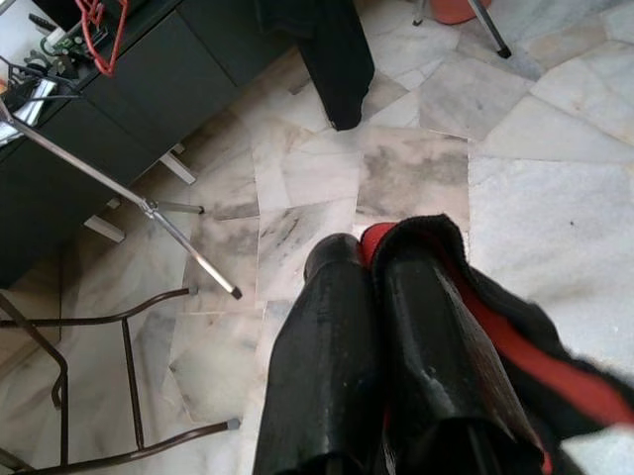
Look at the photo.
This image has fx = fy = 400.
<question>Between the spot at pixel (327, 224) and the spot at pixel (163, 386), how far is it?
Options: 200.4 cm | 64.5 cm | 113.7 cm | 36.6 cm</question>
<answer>64.5 cm</answer>
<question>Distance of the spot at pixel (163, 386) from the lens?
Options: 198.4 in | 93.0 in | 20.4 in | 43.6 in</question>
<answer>43.6 in</answer>
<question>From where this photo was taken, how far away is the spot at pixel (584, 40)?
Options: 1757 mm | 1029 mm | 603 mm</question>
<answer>1029 mm</answer>
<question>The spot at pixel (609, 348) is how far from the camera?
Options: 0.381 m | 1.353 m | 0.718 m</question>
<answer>0.718 m</answer>
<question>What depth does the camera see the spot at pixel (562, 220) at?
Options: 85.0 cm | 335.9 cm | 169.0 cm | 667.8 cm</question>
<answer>85.0 cm</answer>
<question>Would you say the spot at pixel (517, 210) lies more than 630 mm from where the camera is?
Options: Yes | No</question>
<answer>Yes</answer>
